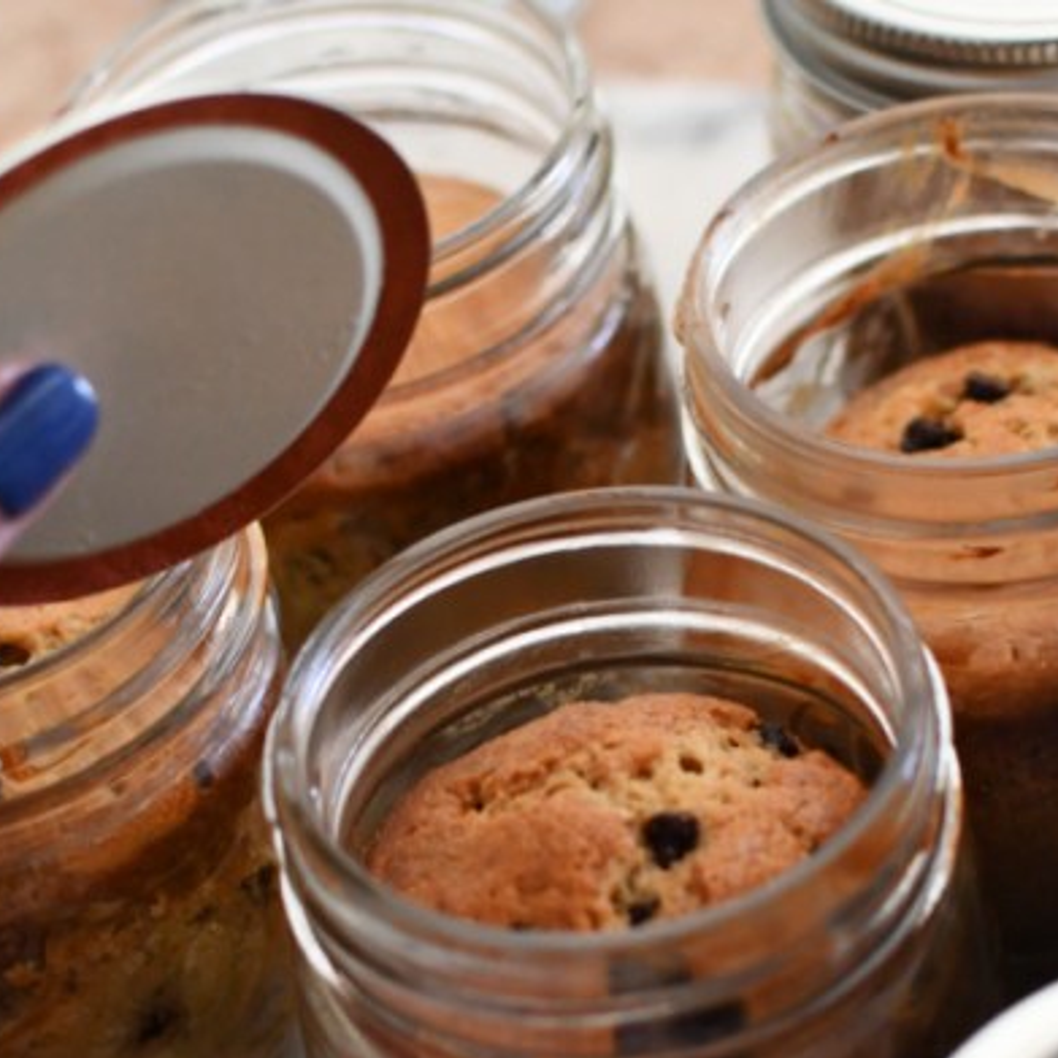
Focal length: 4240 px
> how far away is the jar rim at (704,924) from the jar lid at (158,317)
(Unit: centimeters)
8.4
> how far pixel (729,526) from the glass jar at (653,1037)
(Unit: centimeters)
6.4
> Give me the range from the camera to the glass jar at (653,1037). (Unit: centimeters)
41.0
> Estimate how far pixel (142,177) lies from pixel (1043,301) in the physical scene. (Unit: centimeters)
13.8
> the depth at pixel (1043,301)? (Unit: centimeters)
50.8
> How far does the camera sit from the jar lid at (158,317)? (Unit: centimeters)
42.7
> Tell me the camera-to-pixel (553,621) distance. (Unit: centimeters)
46.8
